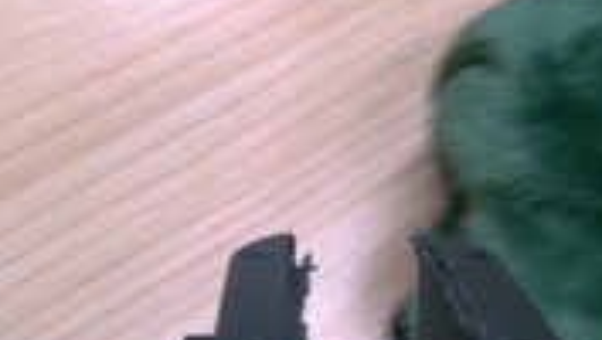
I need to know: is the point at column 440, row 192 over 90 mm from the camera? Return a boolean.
True
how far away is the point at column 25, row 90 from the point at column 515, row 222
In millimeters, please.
137 mm.
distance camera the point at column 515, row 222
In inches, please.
6.9 in.
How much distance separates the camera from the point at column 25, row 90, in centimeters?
20.9 cm.
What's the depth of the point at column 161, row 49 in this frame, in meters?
0.224 m.
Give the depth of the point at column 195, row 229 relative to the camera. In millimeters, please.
189 mm.
